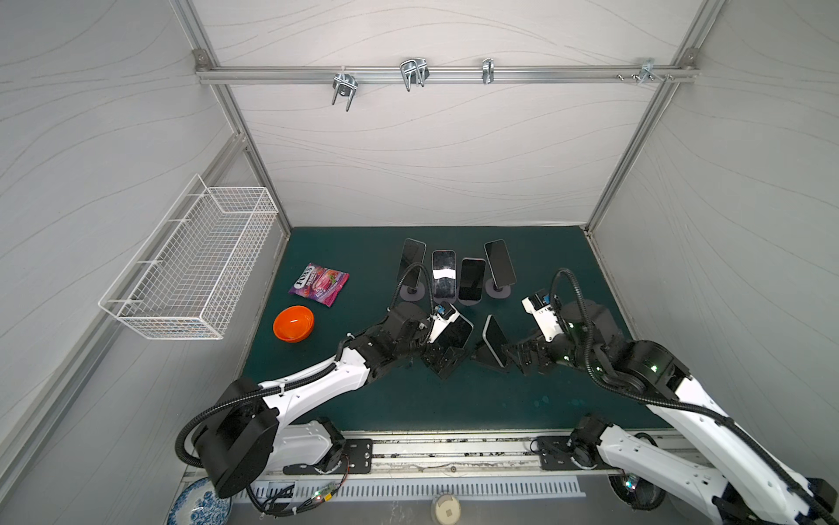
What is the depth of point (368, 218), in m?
1.230
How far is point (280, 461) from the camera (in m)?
0.531
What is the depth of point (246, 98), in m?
0.882
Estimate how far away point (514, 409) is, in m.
0.836
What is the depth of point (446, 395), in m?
0.853
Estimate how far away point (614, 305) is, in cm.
103.0
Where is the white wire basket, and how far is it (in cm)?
(199, 262), 72.8 cm
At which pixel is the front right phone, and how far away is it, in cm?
(490, 329), 77.9 cm
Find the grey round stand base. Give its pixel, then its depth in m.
(407, 292), 1.055 m
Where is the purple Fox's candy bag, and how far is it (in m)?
(318, 284), 1.043 m
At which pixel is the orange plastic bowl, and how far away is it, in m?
(294, 323), 0.951 m
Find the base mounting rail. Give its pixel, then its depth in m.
(445, 453), 0.767 m
